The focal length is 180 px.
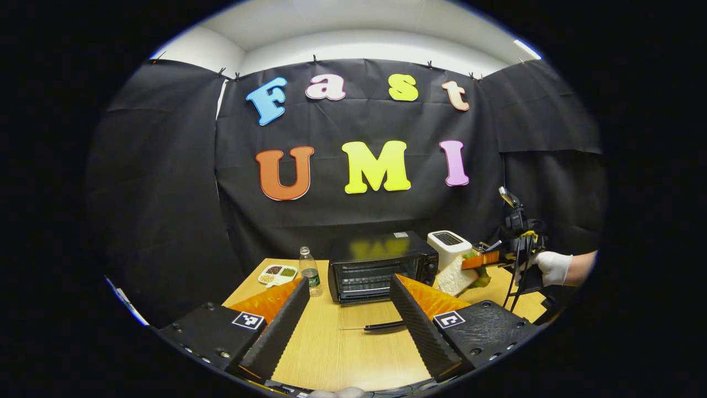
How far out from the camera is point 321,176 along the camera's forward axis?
2.728ft

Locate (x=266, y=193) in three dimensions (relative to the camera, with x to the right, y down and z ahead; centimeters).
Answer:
(-43.3, -5.8, 82.4)

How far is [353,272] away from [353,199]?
39.7cm

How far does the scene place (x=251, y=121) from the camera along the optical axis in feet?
2.489

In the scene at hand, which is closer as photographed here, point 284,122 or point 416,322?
point 416,322

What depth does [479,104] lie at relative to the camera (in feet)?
2.485

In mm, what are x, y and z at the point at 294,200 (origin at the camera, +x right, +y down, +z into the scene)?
(-283, -16, 838)

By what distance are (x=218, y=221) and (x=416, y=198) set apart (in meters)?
1.052

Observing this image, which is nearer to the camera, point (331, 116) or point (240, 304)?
point (240, 304)

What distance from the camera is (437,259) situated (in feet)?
1.447

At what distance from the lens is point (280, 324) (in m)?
0.072

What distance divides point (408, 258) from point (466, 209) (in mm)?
671

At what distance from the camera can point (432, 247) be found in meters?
0.471

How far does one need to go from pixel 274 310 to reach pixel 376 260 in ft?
1.284

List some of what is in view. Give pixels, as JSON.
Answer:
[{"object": "light wood-grain table", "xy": [331, 354]}, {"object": "electric oven", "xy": [381, 265]}]

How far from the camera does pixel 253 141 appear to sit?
2.559 ft

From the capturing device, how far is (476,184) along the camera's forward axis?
839 millimetres

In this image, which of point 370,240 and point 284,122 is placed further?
point 284,122
